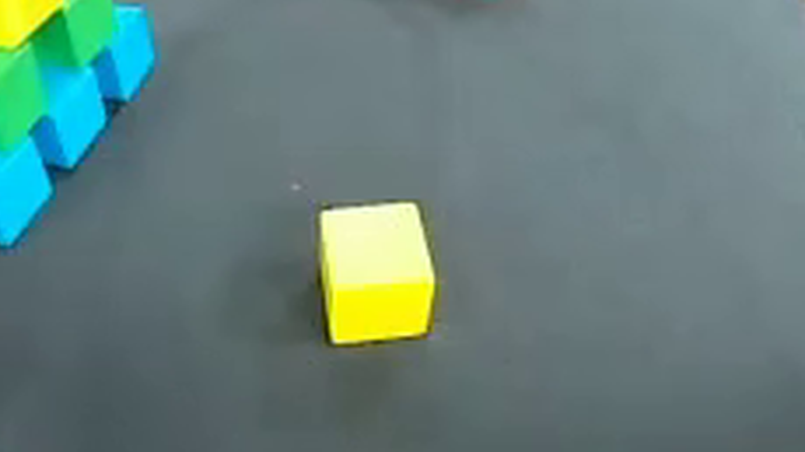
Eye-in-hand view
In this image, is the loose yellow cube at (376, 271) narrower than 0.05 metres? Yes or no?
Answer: Yes.
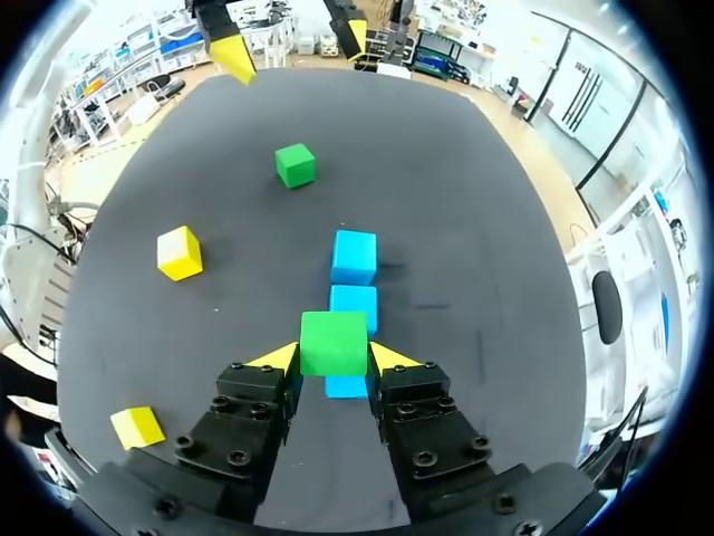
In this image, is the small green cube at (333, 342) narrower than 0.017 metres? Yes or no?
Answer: No.
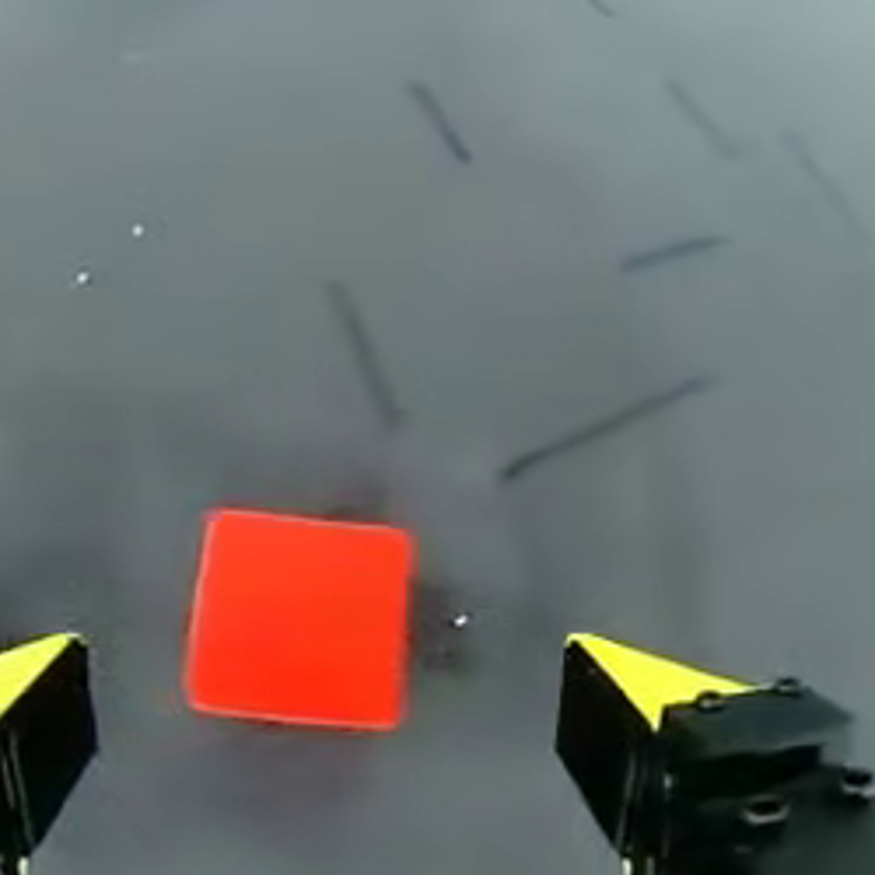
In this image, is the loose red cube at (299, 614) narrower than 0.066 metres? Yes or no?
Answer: Yes.
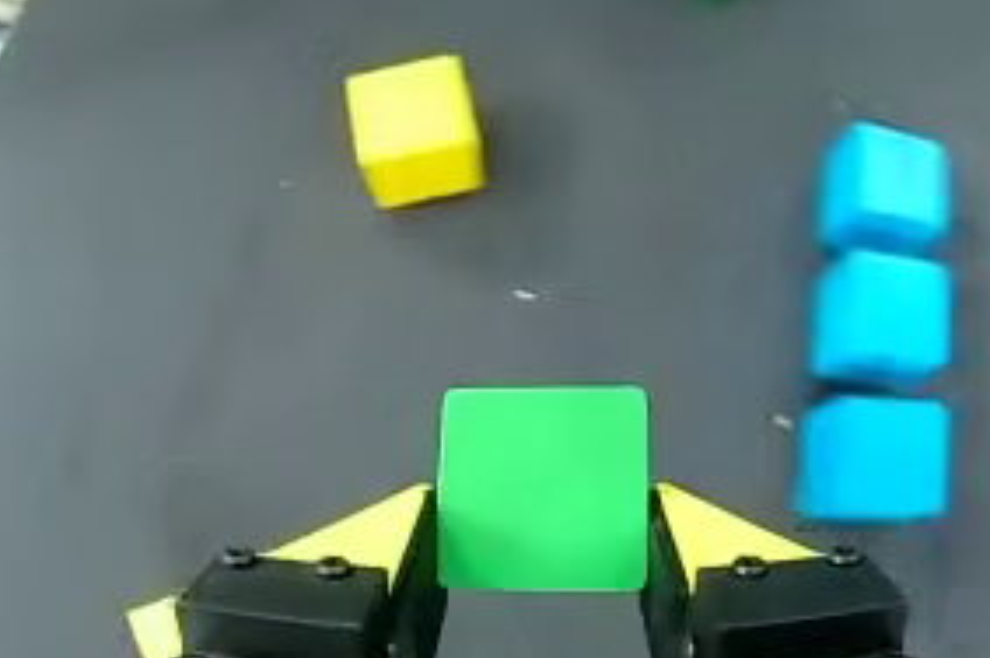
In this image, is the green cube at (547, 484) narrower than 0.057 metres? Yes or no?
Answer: Yes.
